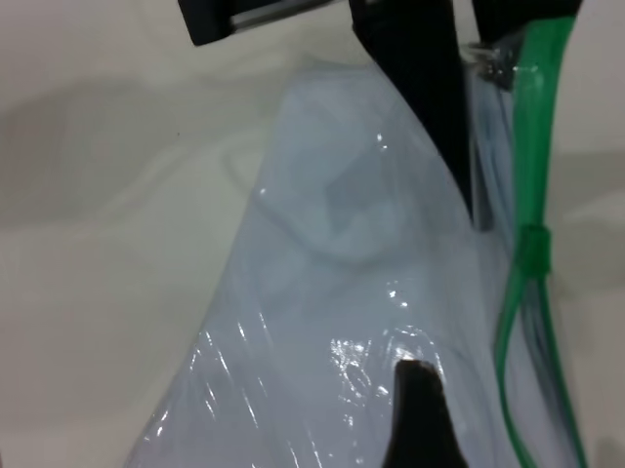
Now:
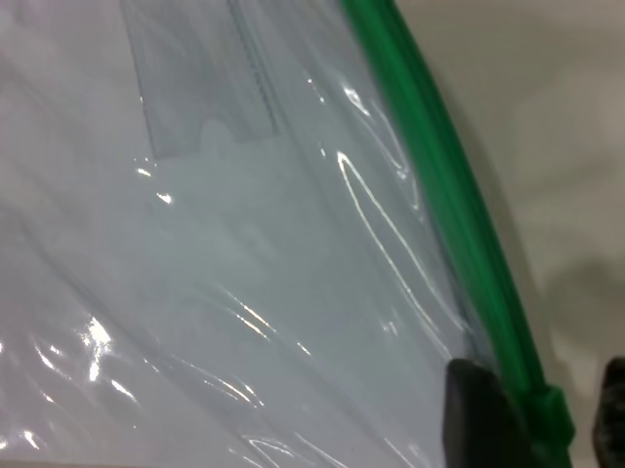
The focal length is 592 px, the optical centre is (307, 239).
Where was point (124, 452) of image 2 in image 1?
out of view
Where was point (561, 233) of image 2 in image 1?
out of view
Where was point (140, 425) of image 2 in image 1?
out of view
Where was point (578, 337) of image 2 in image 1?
out of view
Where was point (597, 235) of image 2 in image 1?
out of view
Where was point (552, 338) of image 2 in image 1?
out of view
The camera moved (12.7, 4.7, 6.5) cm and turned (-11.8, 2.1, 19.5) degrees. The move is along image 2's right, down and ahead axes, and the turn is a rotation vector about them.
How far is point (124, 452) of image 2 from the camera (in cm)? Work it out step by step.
In image 1: out of view, so can't triangulate
Estimated depth ~ 21.3 cm
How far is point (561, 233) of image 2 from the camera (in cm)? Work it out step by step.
In image 1: out of view, so can't triangulate
Estimated depth ~ 17.1 cm
